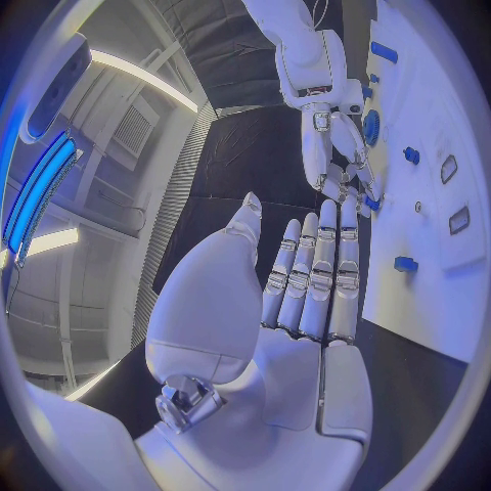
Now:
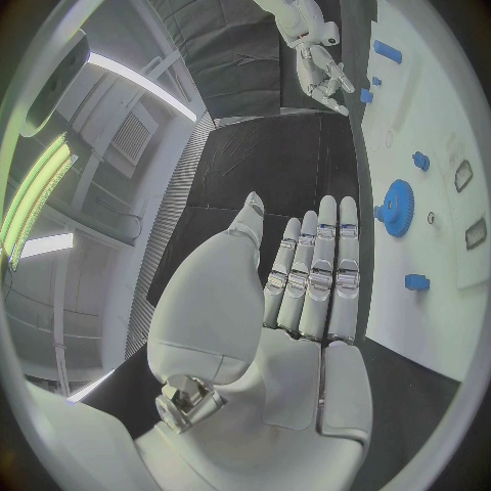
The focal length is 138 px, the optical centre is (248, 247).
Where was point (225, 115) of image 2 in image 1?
[227, 104]
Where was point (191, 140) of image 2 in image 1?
[193, 131]
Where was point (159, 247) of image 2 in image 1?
[163, 237]
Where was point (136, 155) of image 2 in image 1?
[138, 148]
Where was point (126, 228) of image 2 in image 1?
[130, 221]
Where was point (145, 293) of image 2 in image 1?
[151, 283]
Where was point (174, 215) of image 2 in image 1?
[177, 206]
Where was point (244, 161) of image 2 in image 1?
[247, 151]
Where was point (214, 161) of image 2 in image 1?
[216, 151]
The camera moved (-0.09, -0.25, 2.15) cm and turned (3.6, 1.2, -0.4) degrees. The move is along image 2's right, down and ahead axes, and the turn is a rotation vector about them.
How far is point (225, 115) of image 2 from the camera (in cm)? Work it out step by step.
In image 1: (227, 104)
Lens distortion: too large to triangulate
Depth ≈ 116.3 cm
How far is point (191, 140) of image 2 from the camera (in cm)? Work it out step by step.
In image 1: (193, 131)
Lens distortion: too large to triangulate
Depth ≈ 164.2 cm
